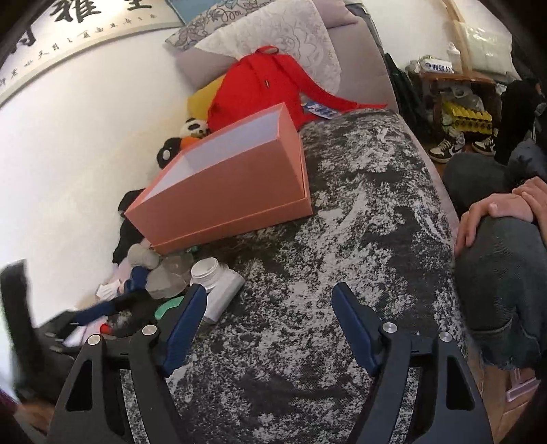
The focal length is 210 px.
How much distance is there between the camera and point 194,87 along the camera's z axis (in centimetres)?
87.0

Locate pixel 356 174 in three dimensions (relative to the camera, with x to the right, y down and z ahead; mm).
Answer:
(157, -102, 341)

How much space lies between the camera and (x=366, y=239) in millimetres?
243

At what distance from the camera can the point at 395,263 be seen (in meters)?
0.200

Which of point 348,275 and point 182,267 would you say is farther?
point 182,267

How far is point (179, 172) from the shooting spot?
0.534m

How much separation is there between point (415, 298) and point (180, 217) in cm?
35.6

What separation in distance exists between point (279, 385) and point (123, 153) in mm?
859

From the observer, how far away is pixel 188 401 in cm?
17.6

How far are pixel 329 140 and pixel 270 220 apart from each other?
311 millimetres

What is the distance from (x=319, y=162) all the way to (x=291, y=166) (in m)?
0.188

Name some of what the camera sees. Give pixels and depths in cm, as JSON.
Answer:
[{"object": "panda toy", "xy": [194, 128], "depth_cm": 72.3}, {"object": "white jar", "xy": [212, 273], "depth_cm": 26.7}, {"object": "yellow cushion", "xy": [202, 99], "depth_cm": 80.0}, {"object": "red backpack", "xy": [263, 85], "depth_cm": 59.9}]

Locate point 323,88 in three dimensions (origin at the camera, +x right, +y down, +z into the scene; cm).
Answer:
(21.8, -56.6, 66.8)

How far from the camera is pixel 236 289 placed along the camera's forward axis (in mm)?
260

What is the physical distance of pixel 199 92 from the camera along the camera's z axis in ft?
2.635

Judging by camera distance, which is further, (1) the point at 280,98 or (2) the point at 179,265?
(1) the point at 280,98

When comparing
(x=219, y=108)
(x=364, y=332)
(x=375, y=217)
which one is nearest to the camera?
(x=364, y=332)

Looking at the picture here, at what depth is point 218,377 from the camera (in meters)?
0.192
